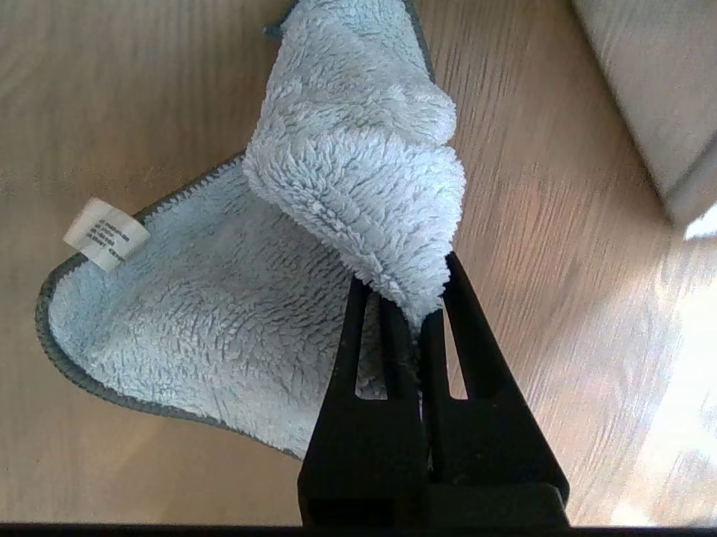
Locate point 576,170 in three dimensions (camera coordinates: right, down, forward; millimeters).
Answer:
(167, -76, 370)

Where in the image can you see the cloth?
(207, 312)

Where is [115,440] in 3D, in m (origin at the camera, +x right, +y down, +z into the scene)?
(-0.134, 0.095, 0.265)

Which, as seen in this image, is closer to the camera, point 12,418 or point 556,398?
point 12,418

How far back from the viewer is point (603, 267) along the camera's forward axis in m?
0.431

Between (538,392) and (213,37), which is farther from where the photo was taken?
(538,392)

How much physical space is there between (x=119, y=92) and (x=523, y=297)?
1.036 ft

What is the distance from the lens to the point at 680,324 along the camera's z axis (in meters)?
0.536

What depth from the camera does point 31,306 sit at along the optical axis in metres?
0.228

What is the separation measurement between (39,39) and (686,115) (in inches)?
14.87

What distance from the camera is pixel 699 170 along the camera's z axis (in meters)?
0.362

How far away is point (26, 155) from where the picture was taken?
0.202 m

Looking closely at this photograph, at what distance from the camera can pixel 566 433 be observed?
1.651 feet

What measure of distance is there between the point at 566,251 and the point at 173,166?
0.310 meters

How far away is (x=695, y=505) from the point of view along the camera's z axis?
2.551 ft

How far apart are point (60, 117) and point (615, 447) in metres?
0.627

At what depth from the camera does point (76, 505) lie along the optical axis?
0.268 m

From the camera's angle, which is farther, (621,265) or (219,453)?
(621,265)
